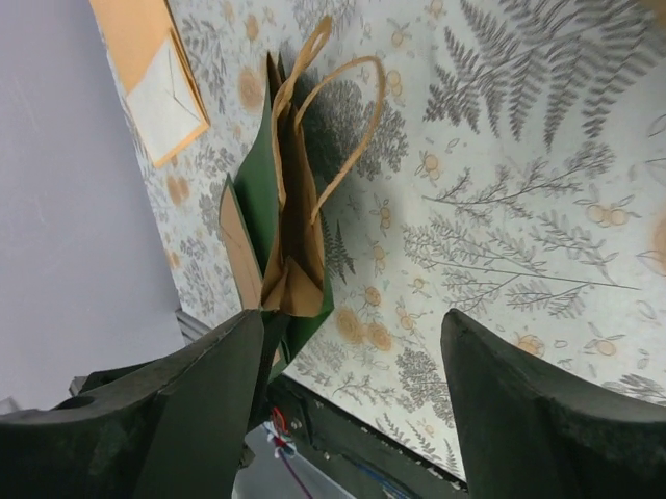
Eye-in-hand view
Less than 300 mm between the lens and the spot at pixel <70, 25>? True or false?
False.

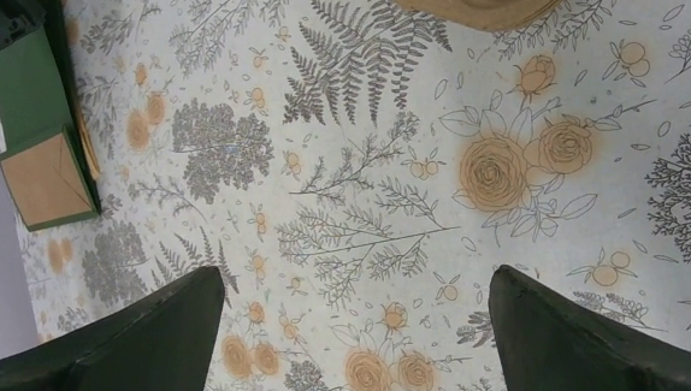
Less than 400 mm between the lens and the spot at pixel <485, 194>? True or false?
True.

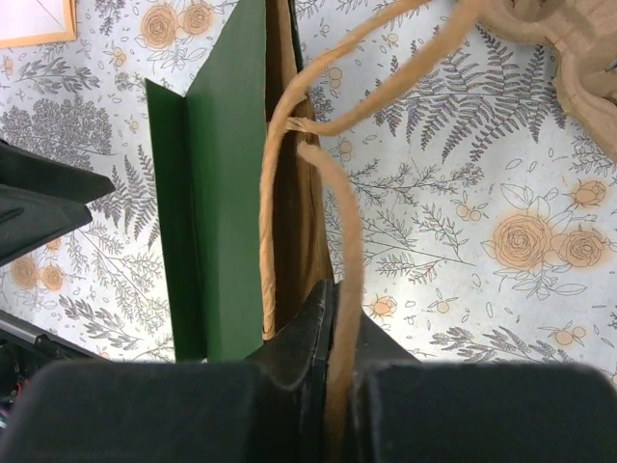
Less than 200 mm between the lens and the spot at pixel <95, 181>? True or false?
False.

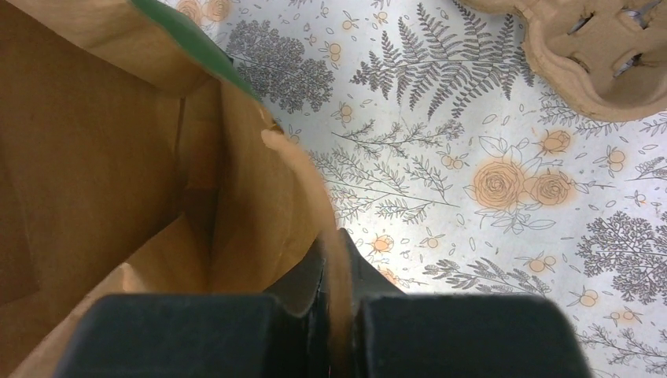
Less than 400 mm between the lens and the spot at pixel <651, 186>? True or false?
True.

